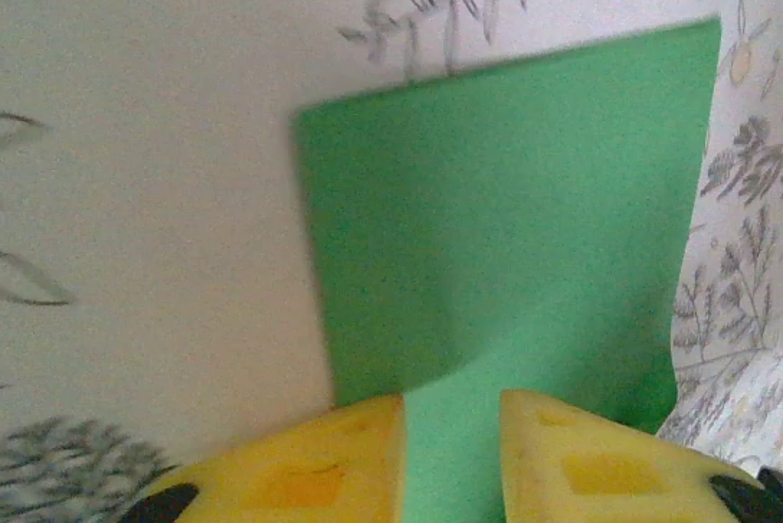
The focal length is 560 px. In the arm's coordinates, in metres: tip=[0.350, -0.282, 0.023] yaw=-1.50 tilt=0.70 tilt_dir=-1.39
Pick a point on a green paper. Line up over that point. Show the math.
Green paper: pixel (500, 209)
Going straight down, the gripper lands at: (429, 399)
Offset right in the picture ≈ 0.014 m
Offset up in the picture ≈ 0.032 m
Picture right, in the arm's axes = (cos(yaw), sin(yaw)) = (cos(-1.50), sin(-1.50)) = (0.071, -0.997)
Picture up, in the arm's axes = (-sin(yaw), cos(yaw)) = (0.997, 0.071)
Move = offset right × picture right + offset up × picture up = 0.014 × (0.071, -0.997) + 0.032 × (0.997, 0.071) = (0.033, -0.012) m
New position = tip + move = (0.350, -0.282) + (0.033, -0.012) = (0.383, -0.294) m
Distance to move = √(0.033² + (-0.012)²) = 0.035 m
Lined up to begin with (within 0.02 m)? 0.035 ≥ 0.02, so no
